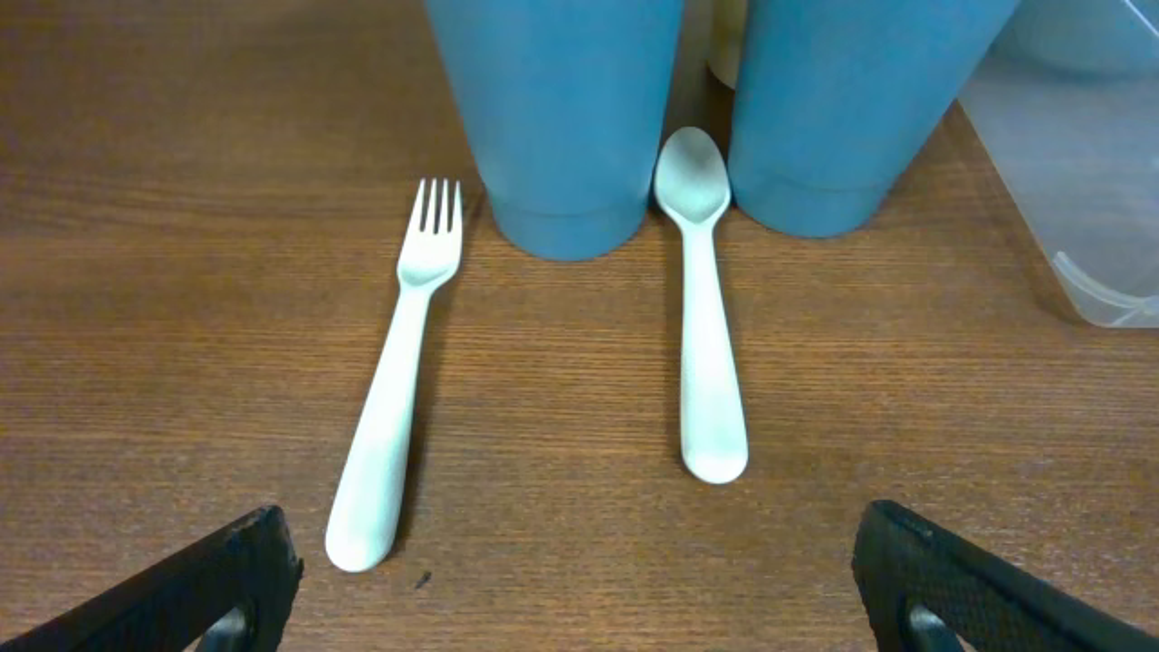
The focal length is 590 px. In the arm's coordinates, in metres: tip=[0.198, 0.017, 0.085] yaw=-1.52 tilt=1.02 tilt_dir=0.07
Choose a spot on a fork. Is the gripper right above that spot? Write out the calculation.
Fork: at (368, 500)
Spot straight below the gripper: (590, 611)
Error right in the image ≈ -0.070 m
Error up in the image ≈ 0.032 m
Image right, in the arm's axes = (cos(yaw), sin(yaw)) = (cos(-1.52), sin(-1.52)) = (0.051, -0.999)
Image up, in the arm's axes = (-sin(yaw), cos(yaw)) = (0.999, 0.051)
Move = error right * image right + error up * image up = -0.070 * (0.051, -0.999) + 0.032 * (0.999, 0.051) = (0.028, 0.072) m
Target = tip + move = (0.198, 0.017) + (0.028, 0.072) = (0.226, 0.089) m
Length of the move = sqrt(0.028^2 + 0.072^2) = 0.077 m
Lined up (within 0.02 m)? 0.077 >= 0.02, so no
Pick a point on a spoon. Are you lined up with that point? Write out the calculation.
Spoon: at (694, 192)
Spot straight below the gripper: (590, 611)
Error right in the image ≈ 0.046 m
Error up in the image ≈ 0.164 m
Image right, in the arm's axes = (cos(yaw), sin(yaw)) = (cos(-1.52), sin(-1.52)) = (0.051, -0.999)
Image up, in the arm's axes = (-sin(yaw), cos(yaw)) = (0.999, 0.051)
Move = error right * image right + error up * image up = 0.046 * (0.051, -0.999) + 0.164 * (0.999, 0.051) = (0.166, -0.038) m
Target = tip + move = (0.198, 0.017) + (0.166, -0.038) = (0.364, -0.021) m
Length of the move = sqrt(0.166^2 + (-0.038)^2) = 0.170 m
Lined up (within 0.02 m)? 0.170 >= 0.02, so no
